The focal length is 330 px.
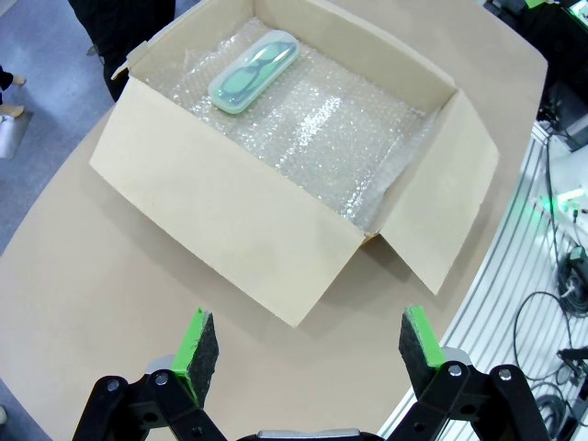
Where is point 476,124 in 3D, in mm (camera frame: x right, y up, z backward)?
(246, 136, -388)

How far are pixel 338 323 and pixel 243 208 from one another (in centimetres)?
18.8

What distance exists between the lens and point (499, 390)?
8.3 centimetres

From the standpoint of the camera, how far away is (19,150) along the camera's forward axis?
4.081ft

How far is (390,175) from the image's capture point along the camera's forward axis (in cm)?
41.3

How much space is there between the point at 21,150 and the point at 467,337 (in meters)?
1.933

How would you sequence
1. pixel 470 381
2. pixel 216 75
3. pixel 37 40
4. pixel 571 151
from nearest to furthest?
pixel 470 381, pixel 216 75, pixel 571 151, pixel 37 40

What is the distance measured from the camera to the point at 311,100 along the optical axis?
18.21 inches

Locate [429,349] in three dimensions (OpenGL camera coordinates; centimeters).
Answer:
(4.9, -4.5, -10.8)

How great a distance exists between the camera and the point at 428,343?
0.111 m

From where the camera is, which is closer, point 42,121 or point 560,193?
point 560,193

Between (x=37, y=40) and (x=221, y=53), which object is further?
(x=37, y=40)

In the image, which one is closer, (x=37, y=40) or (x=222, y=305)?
(x=222, y=305)

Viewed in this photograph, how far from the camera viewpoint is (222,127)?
1.433 ft

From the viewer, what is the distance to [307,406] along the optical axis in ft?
1.228

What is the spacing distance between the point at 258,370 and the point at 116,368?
0.619 feet

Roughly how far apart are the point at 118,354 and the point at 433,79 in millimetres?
558

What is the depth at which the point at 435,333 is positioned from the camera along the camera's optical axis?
1.332 feet

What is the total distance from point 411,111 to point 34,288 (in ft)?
2.047

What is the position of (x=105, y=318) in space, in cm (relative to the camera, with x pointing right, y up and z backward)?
(-24.7, -12.1, -37.7)

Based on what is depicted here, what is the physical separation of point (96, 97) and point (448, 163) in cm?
162.0

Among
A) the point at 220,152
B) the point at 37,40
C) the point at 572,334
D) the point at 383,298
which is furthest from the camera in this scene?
the point at 37,40

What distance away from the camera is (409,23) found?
1.764 feet
